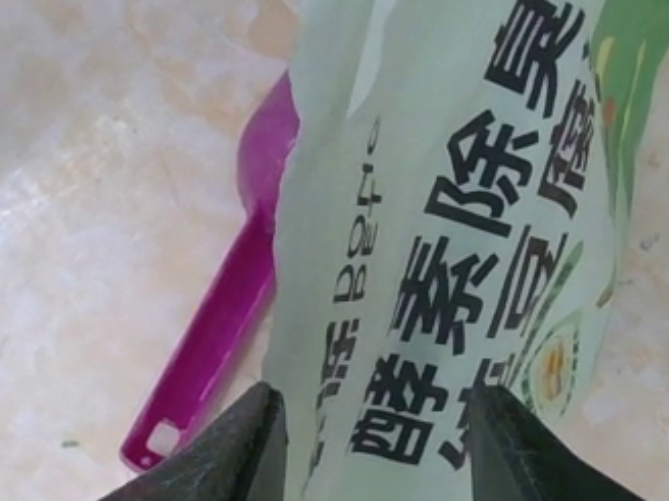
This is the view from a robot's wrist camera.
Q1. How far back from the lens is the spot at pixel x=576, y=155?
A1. That's 188 mm.

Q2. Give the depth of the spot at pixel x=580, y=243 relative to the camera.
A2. About 210 mm from the camera.

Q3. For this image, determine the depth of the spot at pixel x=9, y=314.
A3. The camera is 381 mm from the spot at pixel x=9, y=314.

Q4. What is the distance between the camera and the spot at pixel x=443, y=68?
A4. It's about 154 mm away.

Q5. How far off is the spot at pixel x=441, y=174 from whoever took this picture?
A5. I'd estimate 166 mm.

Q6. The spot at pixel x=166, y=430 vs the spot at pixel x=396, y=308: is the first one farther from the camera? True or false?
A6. True

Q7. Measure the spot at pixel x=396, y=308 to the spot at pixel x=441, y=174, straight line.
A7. My estimate is 28 mm.

